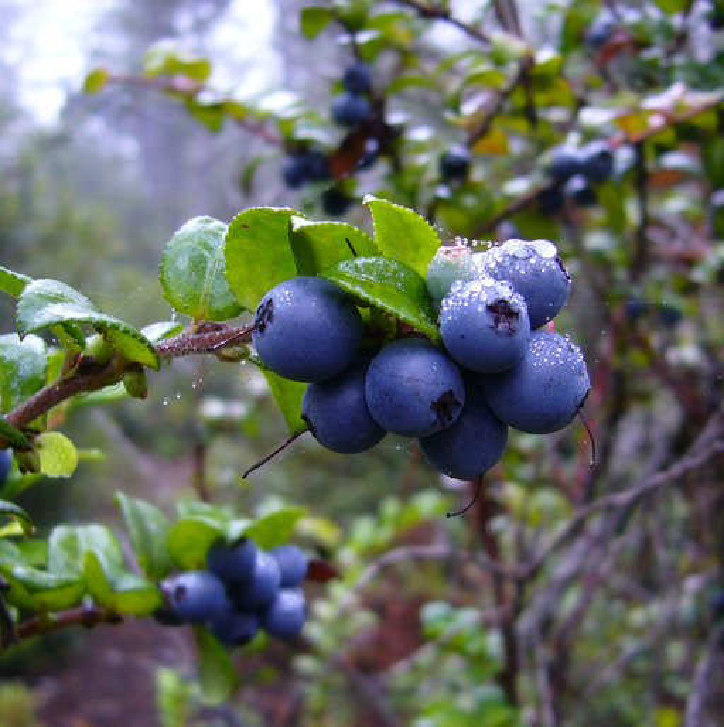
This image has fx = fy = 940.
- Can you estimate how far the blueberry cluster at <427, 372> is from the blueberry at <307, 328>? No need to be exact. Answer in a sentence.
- It's about 1cm.
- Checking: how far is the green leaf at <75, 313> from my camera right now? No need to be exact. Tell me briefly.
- Somewhere near 8cm.
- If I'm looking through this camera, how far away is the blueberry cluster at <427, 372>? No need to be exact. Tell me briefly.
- 8cm or so.
